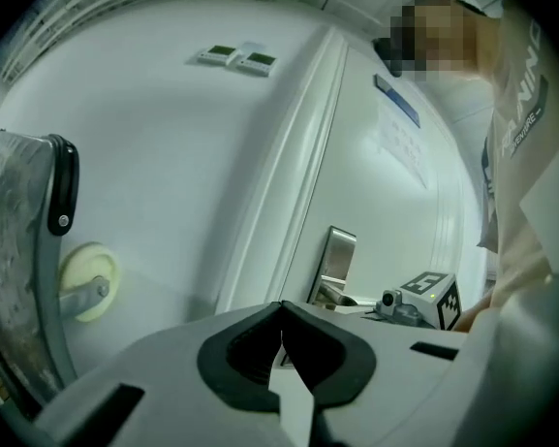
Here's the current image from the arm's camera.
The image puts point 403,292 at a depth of 5.9in.
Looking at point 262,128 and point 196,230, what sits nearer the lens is point 196,230.
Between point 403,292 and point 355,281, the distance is 6.3in.
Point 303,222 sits 10.9in from the camera.
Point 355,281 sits 11.9in from the camera.
